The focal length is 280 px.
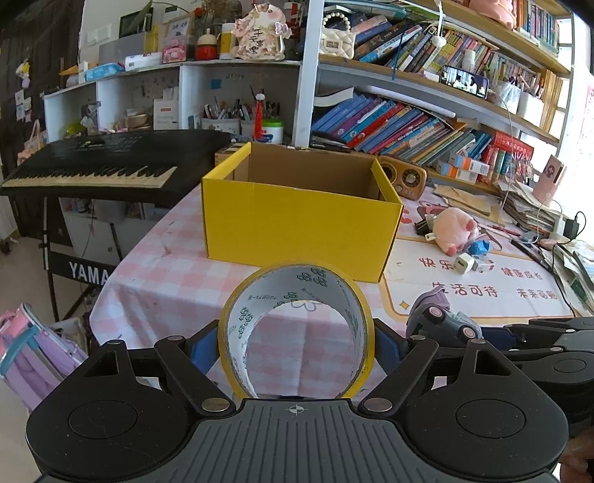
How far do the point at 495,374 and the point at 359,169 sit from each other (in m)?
0.453

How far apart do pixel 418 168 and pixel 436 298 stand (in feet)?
1.650

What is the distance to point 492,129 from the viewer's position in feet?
2.457

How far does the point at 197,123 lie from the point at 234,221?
0.743 metres

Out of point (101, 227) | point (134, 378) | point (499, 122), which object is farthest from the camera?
point (101, 227)

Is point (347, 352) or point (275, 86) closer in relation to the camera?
point (347, 352)

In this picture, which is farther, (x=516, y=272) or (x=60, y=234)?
(x=60, y=234)

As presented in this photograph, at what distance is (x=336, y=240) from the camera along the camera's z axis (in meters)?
0.329

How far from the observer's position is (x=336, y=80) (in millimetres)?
840

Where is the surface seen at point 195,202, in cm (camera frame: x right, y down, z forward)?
(-19.7, -10.4, 50.2)

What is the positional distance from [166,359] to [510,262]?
0.626m

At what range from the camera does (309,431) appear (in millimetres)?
51

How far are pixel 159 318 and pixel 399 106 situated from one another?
0.843 m

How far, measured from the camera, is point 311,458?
0.142ft

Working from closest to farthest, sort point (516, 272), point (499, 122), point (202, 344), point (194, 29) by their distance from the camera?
point (202, 344), point (516, 272), point (194, 29), point (499, 122)

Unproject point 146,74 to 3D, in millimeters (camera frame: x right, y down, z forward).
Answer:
(-652, -783, 871)

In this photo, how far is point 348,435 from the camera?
49 millimetres

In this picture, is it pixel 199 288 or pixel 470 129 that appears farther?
pixel 470 129

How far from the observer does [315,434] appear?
50 millimetres

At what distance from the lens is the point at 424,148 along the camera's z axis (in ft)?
2.599

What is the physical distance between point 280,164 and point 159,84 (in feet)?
2.915

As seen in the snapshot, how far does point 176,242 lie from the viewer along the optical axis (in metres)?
0.390

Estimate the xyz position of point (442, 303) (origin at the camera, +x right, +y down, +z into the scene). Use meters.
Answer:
(0.112, 0.037, 0.194)
